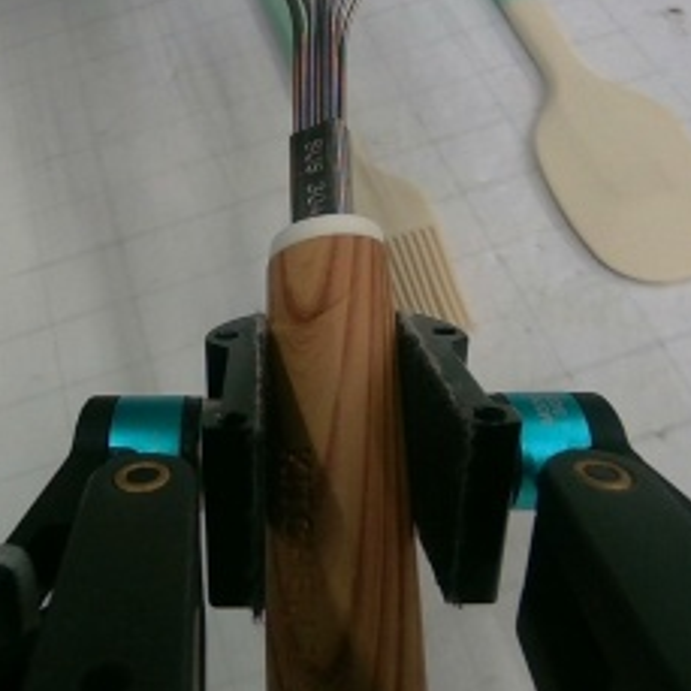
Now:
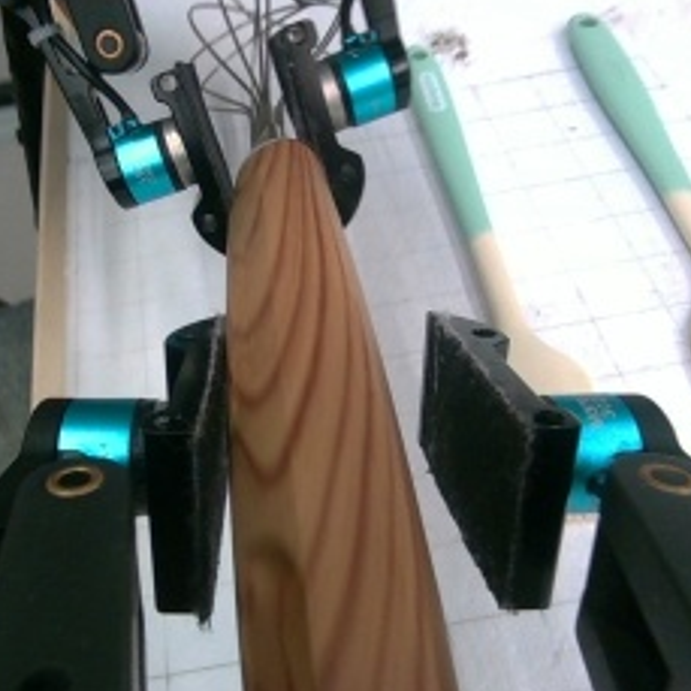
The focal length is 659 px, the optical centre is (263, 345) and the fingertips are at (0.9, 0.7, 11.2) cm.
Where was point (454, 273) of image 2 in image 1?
[287, 114]
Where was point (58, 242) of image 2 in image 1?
out of view
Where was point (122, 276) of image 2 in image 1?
out of view
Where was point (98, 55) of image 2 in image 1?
out of view
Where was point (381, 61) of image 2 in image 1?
out of view
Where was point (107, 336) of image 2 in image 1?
out of view
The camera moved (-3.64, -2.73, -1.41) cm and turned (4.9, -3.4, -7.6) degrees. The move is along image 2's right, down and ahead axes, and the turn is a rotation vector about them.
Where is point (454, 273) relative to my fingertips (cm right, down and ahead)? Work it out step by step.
Match in image 1: (287, 114)
Lens distortion: small
With the camera's turn undone = (287, 114) rotated by (-4.9, 3.4, 7.6) degrees = (351, 182)
Disparity in x = 351 - 454 = -103 px
Pixels from centre = 351 - 263 = 88 px
Depth = (focal length · move right - pixels from centre · move ahead) / disparity = (659 · (-3.64) - 88 · (-1.41)) / (-103) = (-2398.76 - (-124.08)) / (-103) = -2274.68 / (-103) = 22.1 cm
Right of the camera = (x - centre x) · depth / focal length = (454 - 263) · 22.1 / 659 = 6.4 cm
Down from the camera = (y - centre y) · depth / focal length = (273 - 345) · 22.1 / 659 = -2.4 cm
Offset = (right, down, depth) - fingertips = (6.4, -2.4, 22.1) - (0.9, 0.7, 11.2) = (5.5, -3.1, 10.9) cm
If I closed now, would that point be between the fingertips? no
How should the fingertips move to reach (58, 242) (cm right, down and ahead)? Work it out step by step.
Match in image 1: out of view, so can't triangulate
Depth by eye ≈ 25.1 cm
Right of the camera = (x - centre x) · depth / focal length = (58 - 263) · 25.1 / 659 = -7.8 cm
Down from the camera = (y - centre y) · depth / focal length = (242 - 345) · 25.1 / 659 = -3.9 cm
Offset = (right, down, depth) - fingertips = (-7.8, -3.9, 25.1) - (0.9, 0.7, 11.2) = (-8.7, -4.6, 13.9) cm
If I closed now, would that point be between the fingertips? no
